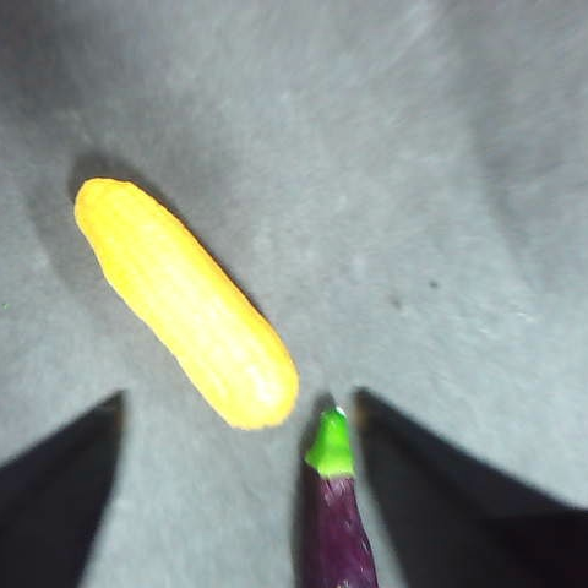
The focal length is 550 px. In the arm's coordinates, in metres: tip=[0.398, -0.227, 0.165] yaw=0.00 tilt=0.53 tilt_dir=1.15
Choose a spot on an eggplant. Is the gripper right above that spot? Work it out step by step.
Eggplant: at (336, 545)
Spot straight below the gripper: (172, 386)
Offset right in the picture ≈ 0.074 m
Offset up in the picture ≈ -0.073 m
Picture right, in the arm's axes = (cos(yaw), sin(yaw)) = (cos(0.00), sin(0.00)) = (1.000, 0.000)
Picture up, in the arm's axes = (-sin(yaw), cos(yaw)) = (0.000, 1.000)
Move = offset right * picture right + offset up * picture up = 0.074 * (1.000, 0.000) + (-0.073) * (0.000, 1.000) = (0.074, -0.073) m
Goal = tip + move = (0.398, -0.227) + (0.074, -0.073) = (0.472, -0.300) m
Length of the move = sqrt(0.074^2 + (-0.073)^2) = 0.104 m
Lined up (within 0.02 m)? 0.104 >= 0.02, so no
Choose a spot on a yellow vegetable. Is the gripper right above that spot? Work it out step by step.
Yellow vegetable: at (229, 352)
Spot straight below the gripper: (172, 386)
Offset right in the picture ≈ 0.020 m
Offset up in the picture ≈ 0.016 m
Picture right, in the arm's axes = (cos(yaw), sin(yaw)) = (cos(0.00), sin(0.00)) = (1.000, 0.000)
Picture up, in the arm's axes = (-sin(yaw), cos(yaw)) = (0.000, 1.000)
Move = offset right * picture right + offset up * picture up = 0.020 * (1.000, 0.000) + 0.016 * (0.000, 1.000) = (0.020, 0.016) m
Goal = tip + move = (0.398, -0.227) + (0.020, 0.016) = (0.418, -0.211) m
Length of the move = sqrt(0.020^2 + 0.016^2) = 0.026 m
Lined up (within 0.02 m)? 0.026 >= 0.02, so no
